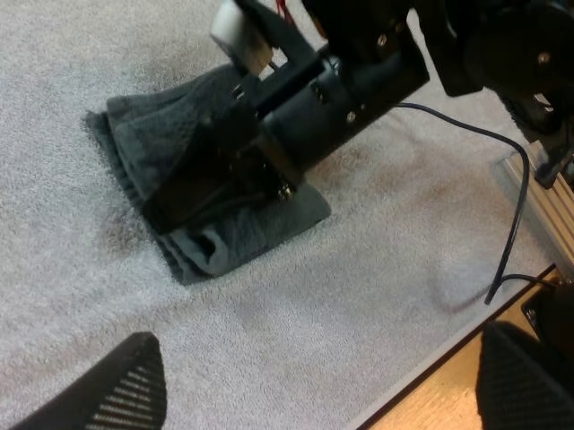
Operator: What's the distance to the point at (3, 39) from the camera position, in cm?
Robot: It's about 40.4 cm away.
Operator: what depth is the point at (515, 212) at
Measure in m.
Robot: Depth: 0.593 m.
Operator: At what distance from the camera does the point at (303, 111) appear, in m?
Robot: Close to 0.315 m.
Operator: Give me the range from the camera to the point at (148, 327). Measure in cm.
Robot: 37.2 cm or so.
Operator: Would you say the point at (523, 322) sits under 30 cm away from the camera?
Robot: nope
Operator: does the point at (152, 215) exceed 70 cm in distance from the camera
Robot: nope
